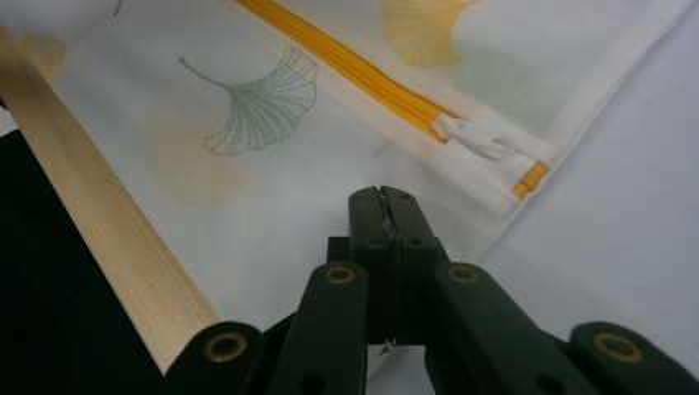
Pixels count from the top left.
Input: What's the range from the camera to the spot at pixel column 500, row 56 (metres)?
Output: 0.128
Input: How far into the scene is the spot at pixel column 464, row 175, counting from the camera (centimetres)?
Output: 11.2
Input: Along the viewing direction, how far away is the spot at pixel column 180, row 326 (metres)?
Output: 0.134
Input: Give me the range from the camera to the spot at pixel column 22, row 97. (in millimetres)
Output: 202
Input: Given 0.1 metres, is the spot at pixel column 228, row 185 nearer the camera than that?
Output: No.
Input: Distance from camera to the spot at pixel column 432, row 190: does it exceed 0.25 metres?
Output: No.
